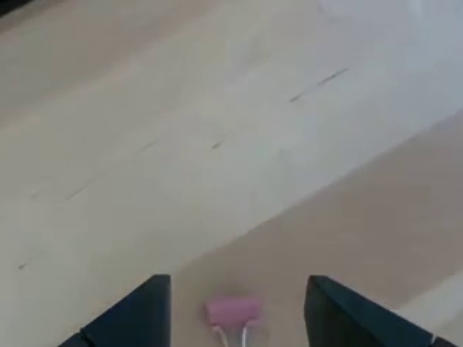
**on the wrist cam picture how far up or down is the small pink binder clip from where the fingers aim
Reply in plain English.**
Jog 2.6 cm down.

**How far laterally do the gripper fingers have to travel to be aligned with the small pink binder clip? Reply in plain English.**
Should be 0.6 cm right.

**Along the line the hand is pointing, how far ahead of the fingertips does the small pink binder clip lie? Reply in plain English.**
I'd say 3.6 cm.

